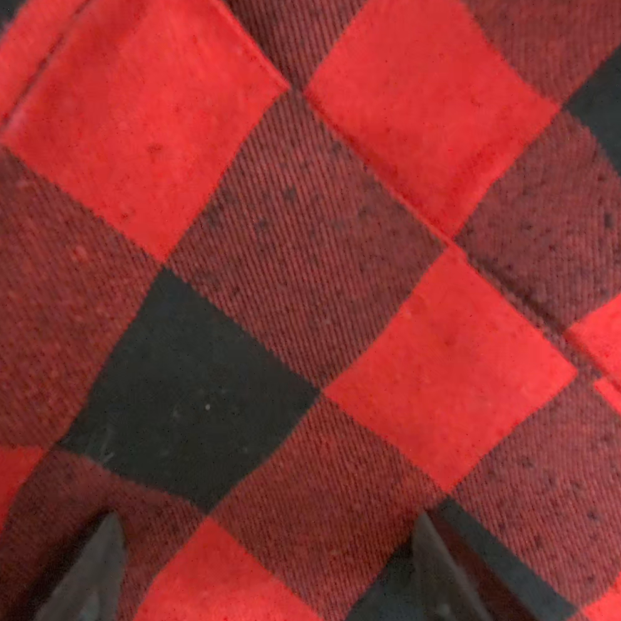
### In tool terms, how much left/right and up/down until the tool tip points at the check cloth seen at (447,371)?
Right: 0.037 meters and up: 0.038 meters

